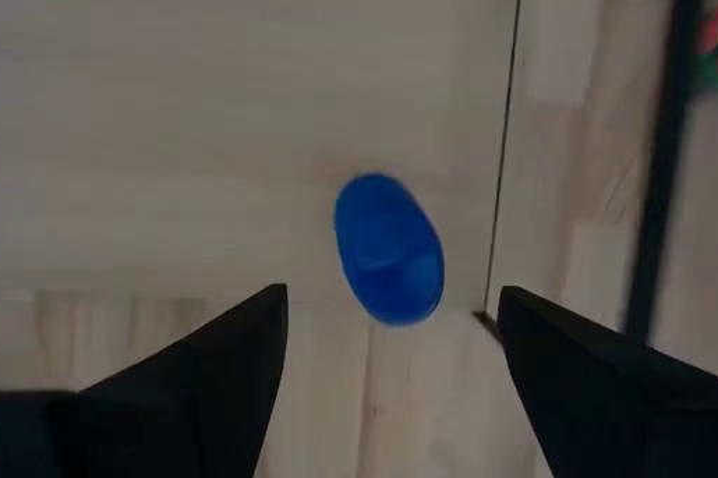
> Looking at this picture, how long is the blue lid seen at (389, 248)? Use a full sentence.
The object referred to as the blue lid seen at (389, 248) is roughly 0.065 m long.
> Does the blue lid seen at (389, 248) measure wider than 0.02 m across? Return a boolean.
true
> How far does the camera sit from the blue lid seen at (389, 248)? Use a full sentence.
From where the picture was taken, the blue lid seen at (389, 248) is about 0.176 m away.
